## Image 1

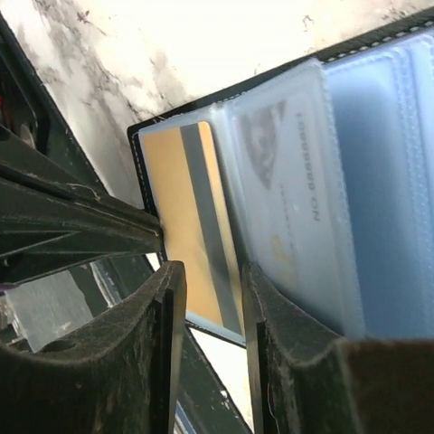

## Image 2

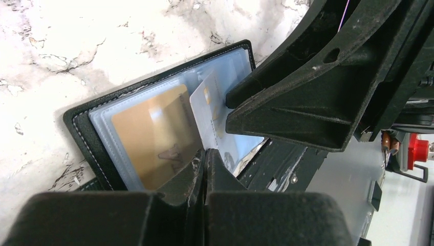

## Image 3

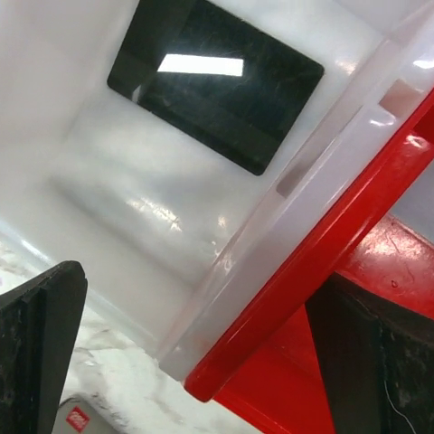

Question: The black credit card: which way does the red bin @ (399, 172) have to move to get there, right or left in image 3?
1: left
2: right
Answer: 1

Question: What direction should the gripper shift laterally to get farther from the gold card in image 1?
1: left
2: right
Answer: 2

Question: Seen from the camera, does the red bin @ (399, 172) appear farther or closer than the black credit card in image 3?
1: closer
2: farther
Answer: 1

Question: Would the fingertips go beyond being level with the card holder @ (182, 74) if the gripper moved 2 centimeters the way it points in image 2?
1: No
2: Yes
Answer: 1

